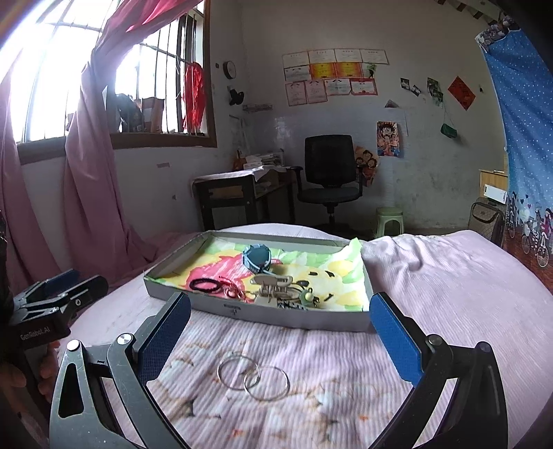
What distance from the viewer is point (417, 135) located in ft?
5.519

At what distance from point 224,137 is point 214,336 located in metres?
1.632

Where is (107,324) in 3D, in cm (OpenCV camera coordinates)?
(-25.4, 13.6, 21.7)

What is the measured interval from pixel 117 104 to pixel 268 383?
117.0cm

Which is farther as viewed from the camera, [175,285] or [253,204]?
[253,204]

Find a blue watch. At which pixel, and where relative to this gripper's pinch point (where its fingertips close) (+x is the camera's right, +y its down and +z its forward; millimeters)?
[258, 259], offset (-39, 14, 267)

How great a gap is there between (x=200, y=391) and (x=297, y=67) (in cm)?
254.2

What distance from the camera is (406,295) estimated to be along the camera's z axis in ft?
0.991

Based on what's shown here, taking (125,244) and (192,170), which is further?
(192,170)

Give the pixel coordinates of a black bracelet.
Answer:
[204, 285]

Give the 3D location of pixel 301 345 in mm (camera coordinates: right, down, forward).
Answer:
(28, 133, 223)

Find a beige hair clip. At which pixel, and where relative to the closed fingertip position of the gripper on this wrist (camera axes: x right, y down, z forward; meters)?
(271,285), offset (-0.009, 0.035, 0.154)

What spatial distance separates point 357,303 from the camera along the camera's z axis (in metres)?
0.293

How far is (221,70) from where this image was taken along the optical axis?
1408mm

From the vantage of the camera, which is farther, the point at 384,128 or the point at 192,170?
the point at 384,128

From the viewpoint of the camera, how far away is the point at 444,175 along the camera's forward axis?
5.615 ft

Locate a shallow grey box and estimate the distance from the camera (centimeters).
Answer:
(221, 306), 26.3 centimeters

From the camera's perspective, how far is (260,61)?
5.984 feet

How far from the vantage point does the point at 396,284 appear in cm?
34.0

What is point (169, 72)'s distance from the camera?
969mm

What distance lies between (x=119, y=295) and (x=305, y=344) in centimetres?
33.9
